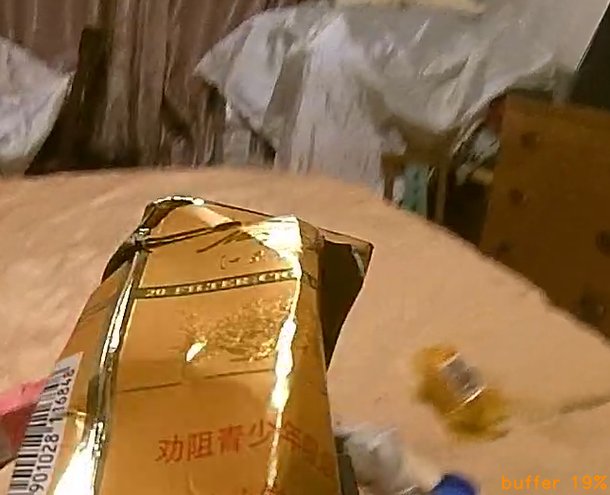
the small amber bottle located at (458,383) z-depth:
0.46 metres.
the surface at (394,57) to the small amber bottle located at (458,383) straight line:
1.77 metres.
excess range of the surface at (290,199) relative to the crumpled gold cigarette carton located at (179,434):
1.13 metres.
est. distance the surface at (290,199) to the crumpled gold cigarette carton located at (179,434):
1.14 metres.
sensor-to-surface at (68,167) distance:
2.10 metres.
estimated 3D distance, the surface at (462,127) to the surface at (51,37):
1.76 metres.
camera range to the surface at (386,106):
2.01 metres.
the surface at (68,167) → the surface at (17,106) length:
0.32 metres.
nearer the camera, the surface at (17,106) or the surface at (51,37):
The surface at (17,106).
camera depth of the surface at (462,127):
2.05 metres.
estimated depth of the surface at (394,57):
2.02 metres.
